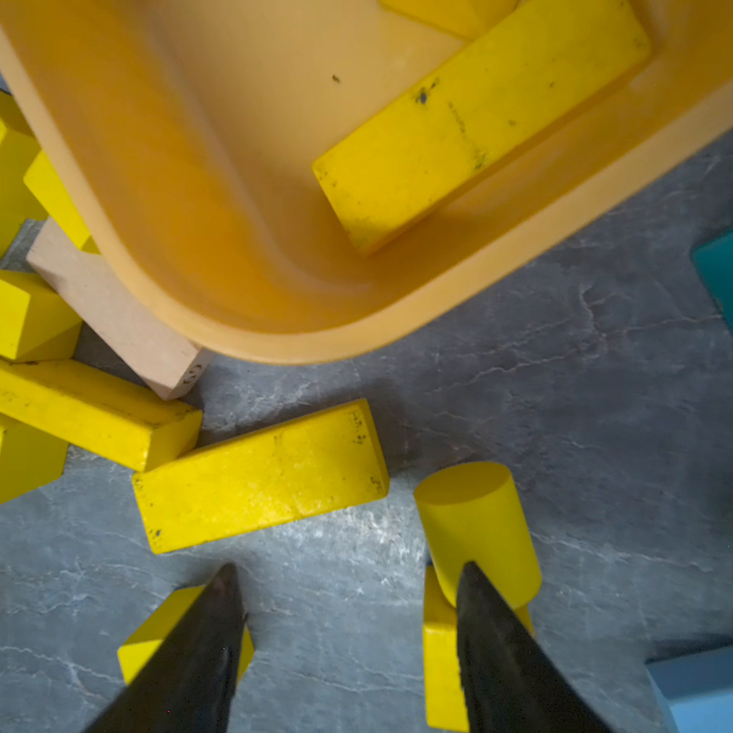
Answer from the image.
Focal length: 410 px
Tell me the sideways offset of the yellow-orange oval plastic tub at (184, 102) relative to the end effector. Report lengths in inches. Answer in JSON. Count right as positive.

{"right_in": -2.3}

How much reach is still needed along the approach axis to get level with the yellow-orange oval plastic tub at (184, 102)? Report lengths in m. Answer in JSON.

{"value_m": 0.104}

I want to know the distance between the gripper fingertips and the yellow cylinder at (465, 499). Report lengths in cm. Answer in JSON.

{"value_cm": 3.9}

